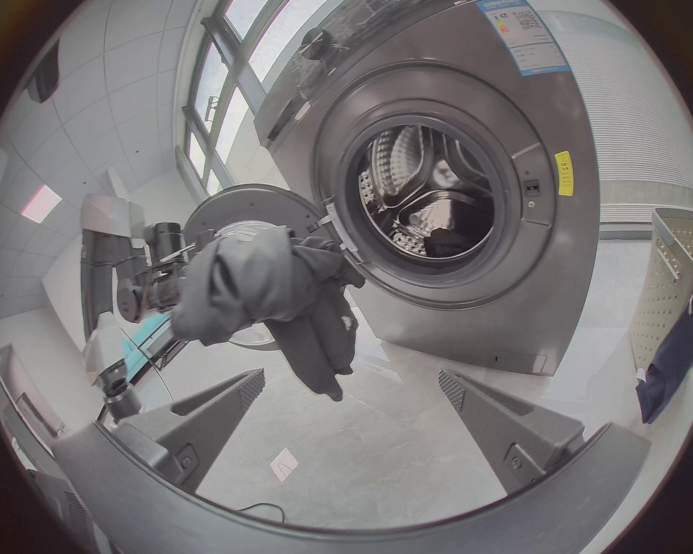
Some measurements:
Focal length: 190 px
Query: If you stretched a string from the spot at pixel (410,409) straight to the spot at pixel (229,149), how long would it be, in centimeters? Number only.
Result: 276.0
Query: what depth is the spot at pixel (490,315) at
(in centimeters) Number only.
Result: 31.8
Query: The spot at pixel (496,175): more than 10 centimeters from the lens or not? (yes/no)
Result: Yes.
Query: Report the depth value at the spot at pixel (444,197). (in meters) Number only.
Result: 0.502
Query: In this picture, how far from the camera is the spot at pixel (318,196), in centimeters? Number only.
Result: 42.8
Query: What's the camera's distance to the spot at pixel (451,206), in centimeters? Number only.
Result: 50.7
